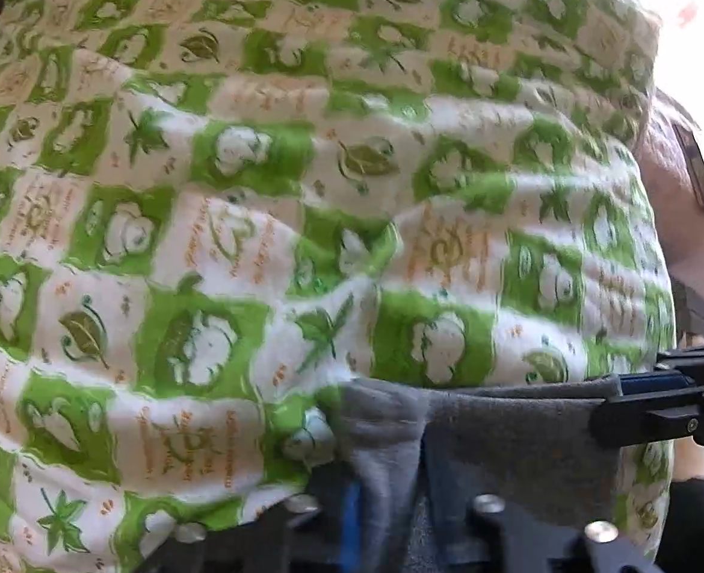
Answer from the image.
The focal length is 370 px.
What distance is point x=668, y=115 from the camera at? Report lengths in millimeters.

Approximately 375 mm.

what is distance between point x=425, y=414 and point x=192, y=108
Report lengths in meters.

My estimate is 0.149 m.

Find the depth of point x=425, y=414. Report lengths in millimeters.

Maybe 106 mm.

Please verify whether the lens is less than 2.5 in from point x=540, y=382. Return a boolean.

false

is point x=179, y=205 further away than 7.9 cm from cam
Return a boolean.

true

